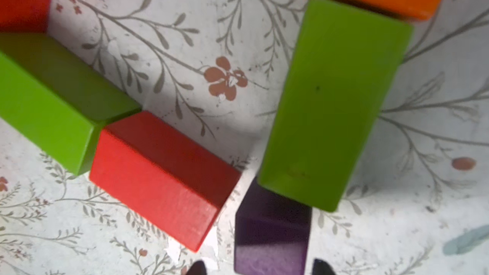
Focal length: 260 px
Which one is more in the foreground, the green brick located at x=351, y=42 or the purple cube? the green brick
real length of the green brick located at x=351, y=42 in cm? 6.0 cm
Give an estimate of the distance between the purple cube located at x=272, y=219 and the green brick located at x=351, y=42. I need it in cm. 6.3 cm
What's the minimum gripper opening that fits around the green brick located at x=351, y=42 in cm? 2.9 cm
